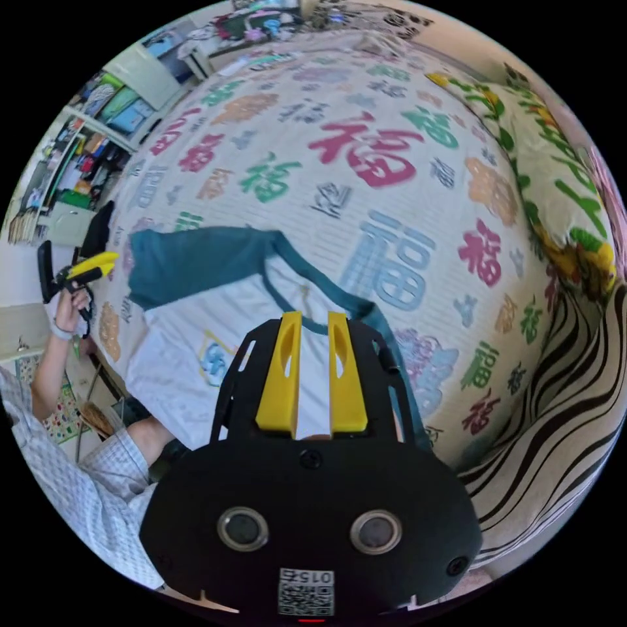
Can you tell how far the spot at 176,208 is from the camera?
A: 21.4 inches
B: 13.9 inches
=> B
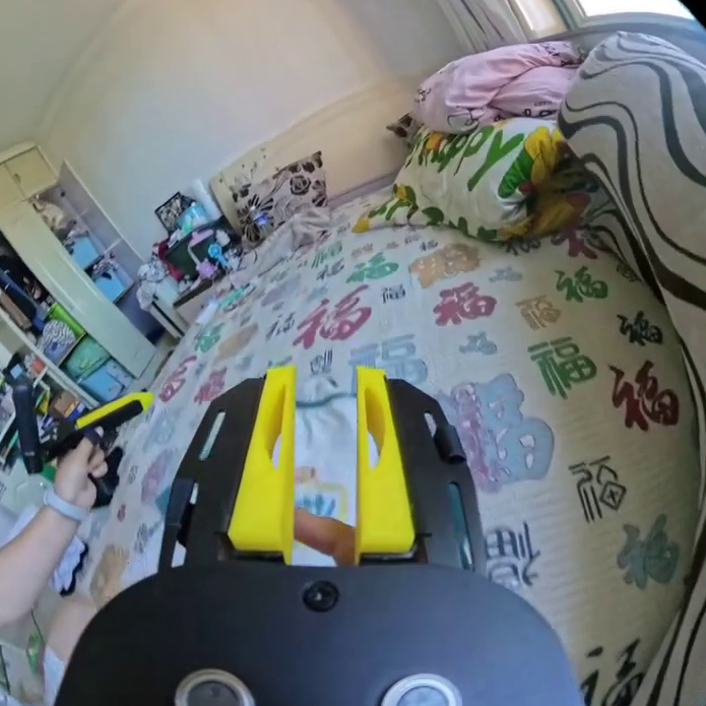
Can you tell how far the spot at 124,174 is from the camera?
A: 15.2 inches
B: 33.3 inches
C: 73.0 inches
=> C
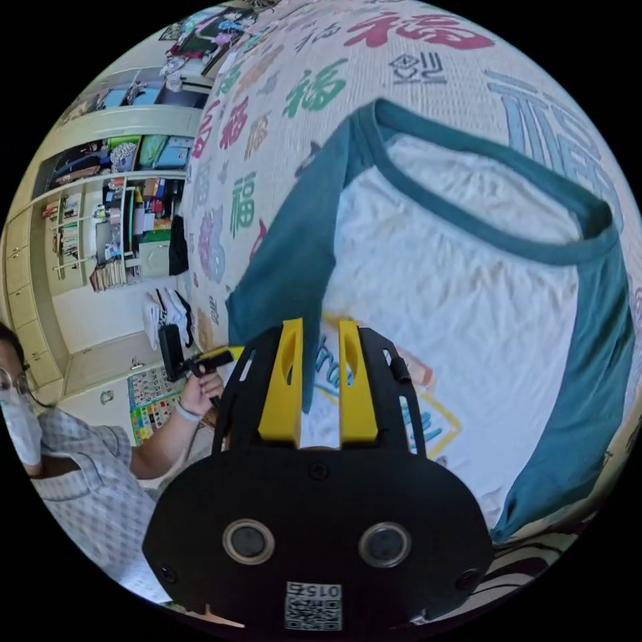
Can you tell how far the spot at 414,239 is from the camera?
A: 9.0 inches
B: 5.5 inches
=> B
